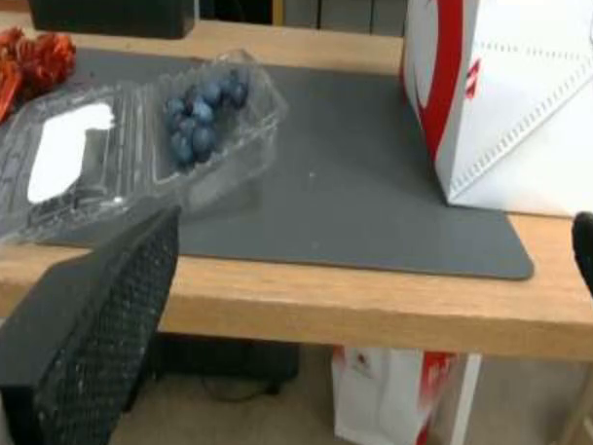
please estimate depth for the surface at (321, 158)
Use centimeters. 42.8 centimeters.
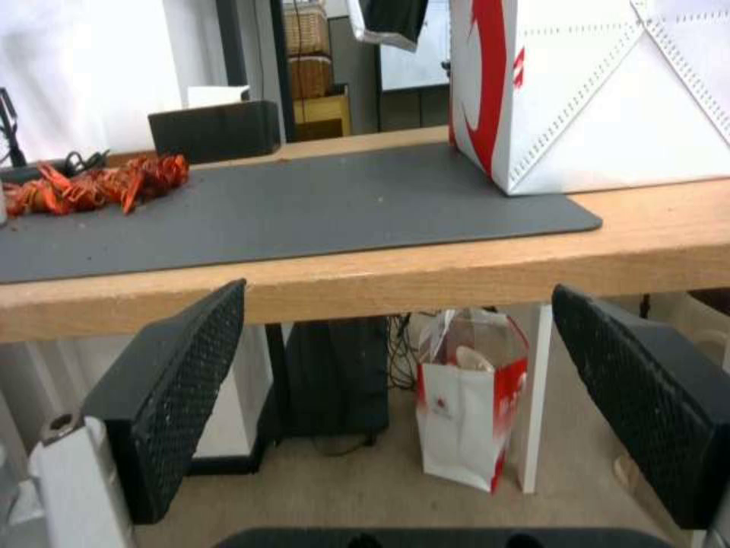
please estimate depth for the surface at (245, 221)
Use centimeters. 34.5 centimeters.
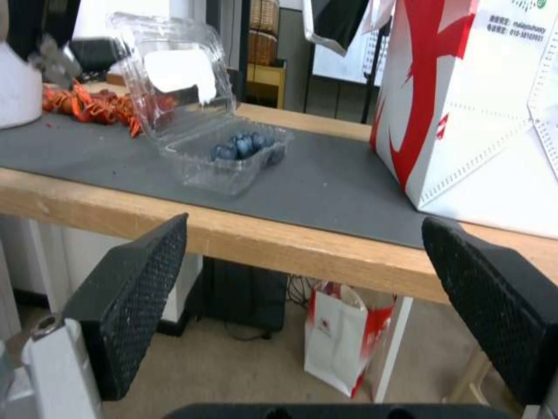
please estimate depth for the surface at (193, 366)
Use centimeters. 108.2 centimeters.
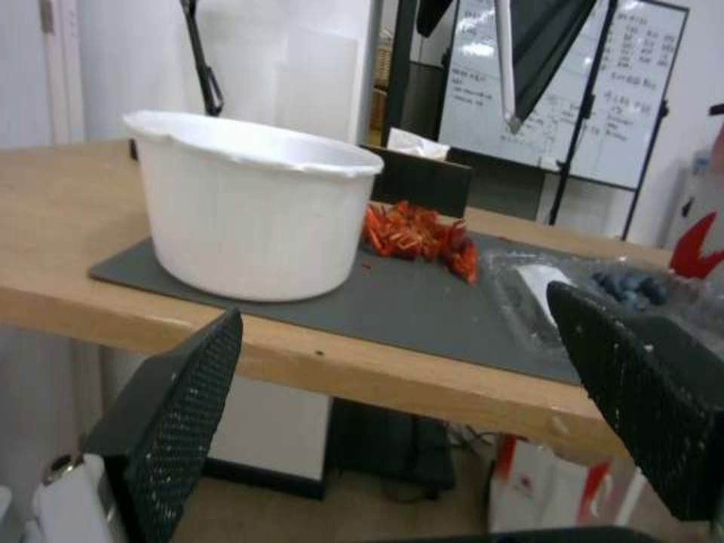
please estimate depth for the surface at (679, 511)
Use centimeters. 7.3 centimeters.
